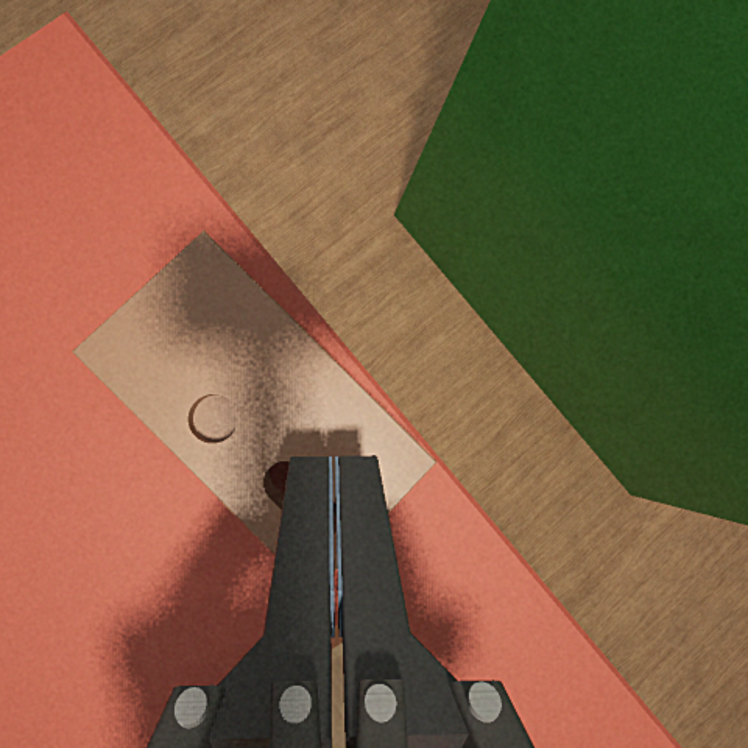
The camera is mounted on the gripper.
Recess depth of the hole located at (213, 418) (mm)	6mm
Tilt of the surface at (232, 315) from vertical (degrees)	90°
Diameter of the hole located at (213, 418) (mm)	14mm
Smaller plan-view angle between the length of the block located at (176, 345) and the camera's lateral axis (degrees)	44°
